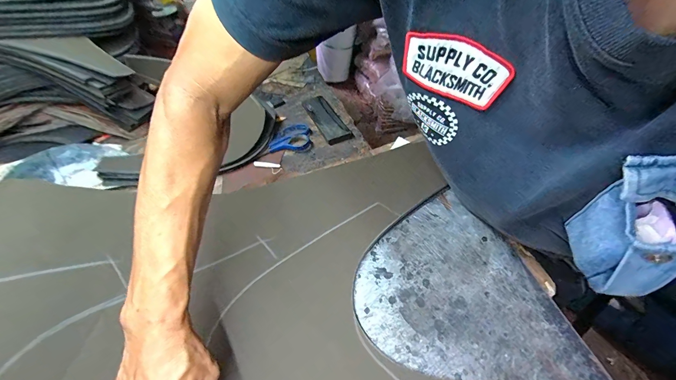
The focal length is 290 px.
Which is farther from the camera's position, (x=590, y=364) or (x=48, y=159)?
(x=48, y=159)

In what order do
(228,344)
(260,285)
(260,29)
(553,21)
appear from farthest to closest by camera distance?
(260,285)
(228,344)
(260,29)
(553,21)

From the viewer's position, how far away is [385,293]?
389mm

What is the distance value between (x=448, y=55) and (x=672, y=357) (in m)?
1.464

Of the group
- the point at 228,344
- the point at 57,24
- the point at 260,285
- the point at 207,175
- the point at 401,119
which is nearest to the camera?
the point at 207,175

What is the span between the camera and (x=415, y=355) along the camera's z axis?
0.346 meters

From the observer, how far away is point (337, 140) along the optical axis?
577mm

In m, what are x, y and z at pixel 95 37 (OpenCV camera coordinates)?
(-0.468, -0.294, 0.562)

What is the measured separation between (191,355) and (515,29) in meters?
0.364

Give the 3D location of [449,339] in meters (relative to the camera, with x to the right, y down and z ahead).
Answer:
(0.135, 0.181, 0.353)

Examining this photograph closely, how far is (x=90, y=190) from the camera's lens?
1.258ft

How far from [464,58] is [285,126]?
0.457 meters

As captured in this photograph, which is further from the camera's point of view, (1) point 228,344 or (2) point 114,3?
(2) point 114,3

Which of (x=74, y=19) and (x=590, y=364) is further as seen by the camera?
(x=74, y=19)

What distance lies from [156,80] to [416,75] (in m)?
0.621

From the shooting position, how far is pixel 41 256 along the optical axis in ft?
1.081

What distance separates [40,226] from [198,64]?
27.7 centimetres

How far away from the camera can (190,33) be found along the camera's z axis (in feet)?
0.889

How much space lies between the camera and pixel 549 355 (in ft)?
1.095

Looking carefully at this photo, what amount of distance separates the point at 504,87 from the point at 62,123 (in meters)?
0.835

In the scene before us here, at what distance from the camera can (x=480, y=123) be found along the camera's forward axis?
0.797 feet

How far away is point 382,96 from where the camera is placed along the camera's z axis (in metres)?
1.693

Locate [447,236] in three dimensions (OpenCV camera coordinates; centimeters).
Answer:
(16.0, 6.7, 42.5)
